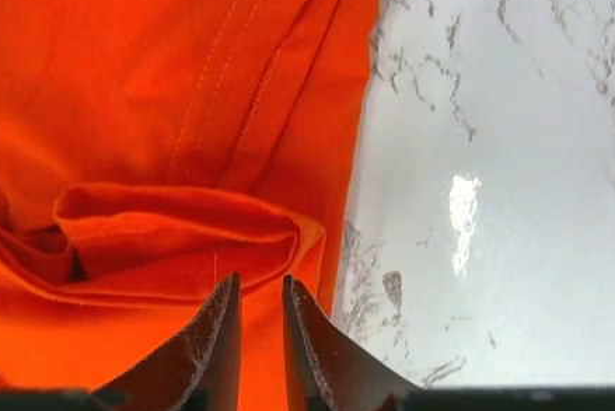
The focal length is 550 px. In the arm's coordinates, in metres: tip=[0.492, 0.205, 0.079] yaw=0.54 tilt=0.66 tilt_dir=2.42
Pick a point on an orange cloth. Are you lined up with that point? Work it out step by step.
Orange cloth: pixel (107, 75)
Where the gripper would land, going straight down: (292, 243)
Error right in the image ≈ -0.069 m
Error up in the image ≈ 0.058 m
Image right, in the arm's axes = (cos(yaw), sin(yaw)) = (cos(0.54), sin(0.54)) = (0.858, 0.514)
Image up, in the arm's axes = (-sin(yaw), cos(yaw)) = (-0.514, 0.858)
Move = error right × image right + error up × image up = -0.069 × (0.858, 0.514) + 0.058 × (-0.514, 0.858) = (-0.089, 0.014) m
Target = tip + move = (0.492, 0.205) + (-0.089, 0.014) = (0.403, 0.219) m
Length of the move = √((-0.089)² + 0.014²) = 0.090 m
Lined up (within 0.02 m)? 0.090 ≥ 0.02, so no
